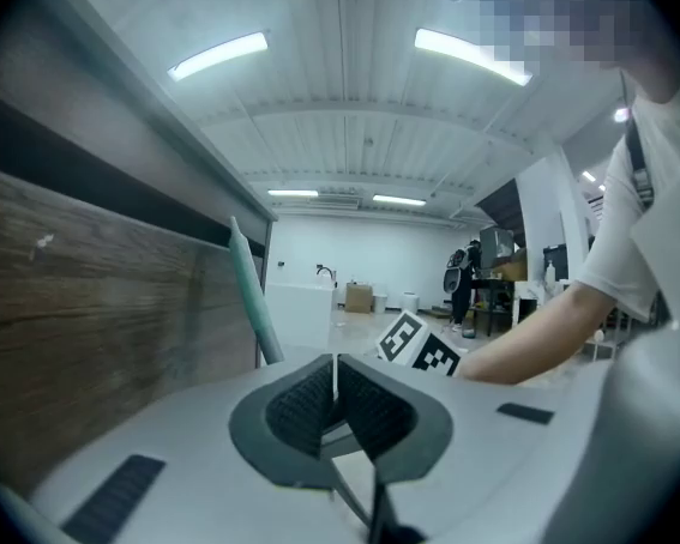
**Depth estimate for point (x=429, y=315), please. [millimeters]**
4170 millimeters

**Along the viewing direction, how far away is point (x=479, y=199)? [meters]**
3.345 meters

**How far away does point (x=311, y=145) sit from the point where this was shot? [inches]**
105.9 inches

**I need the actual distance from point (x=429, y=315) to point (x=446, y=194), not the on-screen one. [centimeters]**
285.3 centimeters

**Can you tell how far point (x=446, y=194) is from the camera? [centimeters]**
345.5 centimeters

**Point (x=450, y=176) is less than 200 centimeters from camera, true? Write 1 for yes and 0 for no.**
0

